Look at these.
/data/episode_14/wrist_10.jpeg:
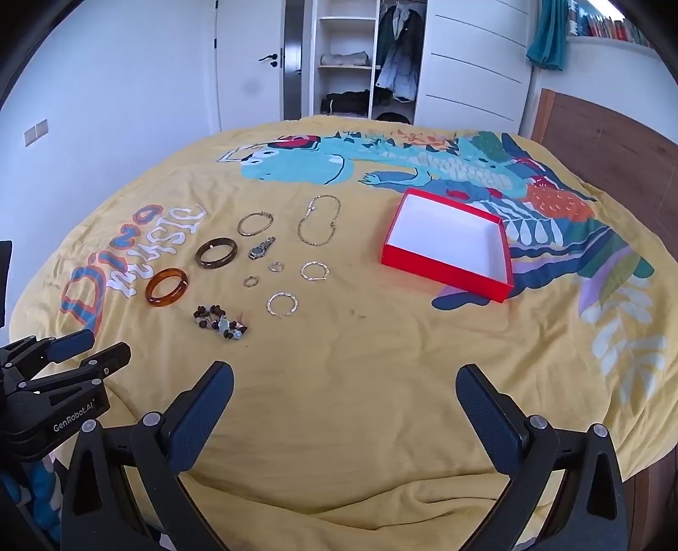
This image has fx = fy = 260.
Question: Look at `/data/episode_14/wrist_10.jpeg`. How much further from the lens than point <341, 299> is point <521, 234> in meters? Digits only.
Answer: 0.133

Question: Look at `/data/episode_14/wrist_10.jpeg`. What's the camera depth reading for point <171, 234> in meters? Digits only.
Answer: 0.424

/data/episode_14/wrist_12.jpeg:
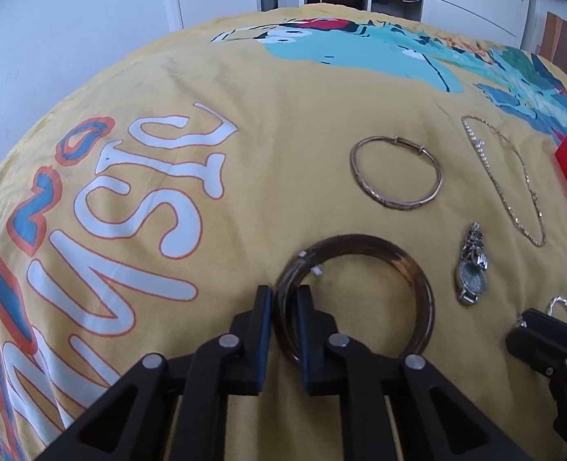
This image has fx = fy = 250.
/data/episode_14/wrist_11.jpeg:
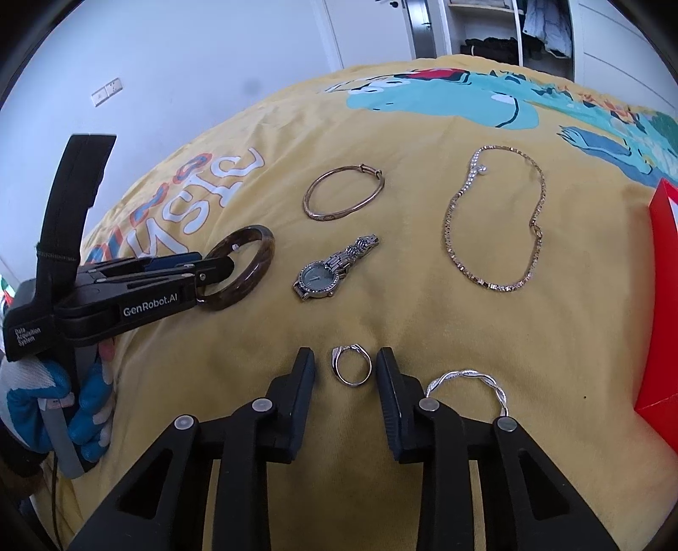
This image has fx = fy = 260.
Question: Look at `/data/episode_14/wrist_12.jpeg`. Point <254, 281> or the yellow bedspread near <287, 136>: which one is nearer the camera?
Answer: point <254, 281>

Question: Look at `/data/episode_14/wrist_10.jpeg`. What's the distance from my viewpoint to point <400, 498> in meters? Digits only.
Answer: 0.176

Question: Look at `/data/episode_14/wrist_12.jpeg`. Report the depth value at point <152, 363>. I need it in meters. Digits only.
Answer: 0.063

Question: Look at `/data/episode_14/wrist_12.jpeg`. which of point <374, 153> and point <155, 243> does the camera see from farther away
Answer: point <374, 153>

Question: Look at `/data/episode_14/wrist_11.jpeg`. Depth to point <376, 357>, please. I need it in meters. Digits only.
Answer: 0.110

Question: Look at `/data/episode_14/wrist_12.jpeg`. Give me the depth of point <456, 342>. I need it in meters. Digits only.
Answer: 0.092

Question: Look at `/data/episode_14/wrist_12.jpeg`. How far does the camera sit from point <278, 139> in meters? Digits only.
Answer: 0.174

